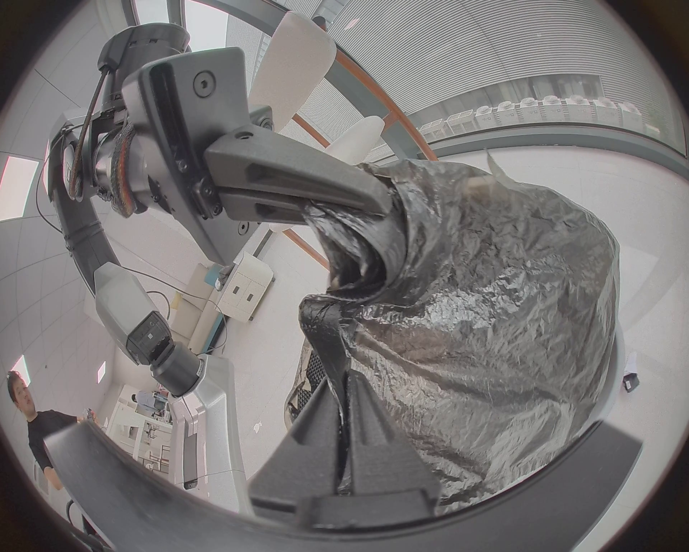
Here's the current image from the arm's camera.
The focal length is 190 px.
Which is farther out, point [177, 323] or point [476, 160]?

The more distant is point [177, 323].

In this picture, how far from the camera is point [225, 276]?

176.5 cm from the camera.

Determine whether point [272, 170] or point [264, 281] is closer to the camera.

Looks like point [272, 170].

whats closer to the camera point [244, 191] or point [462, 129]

Point [244, 191] is closer.

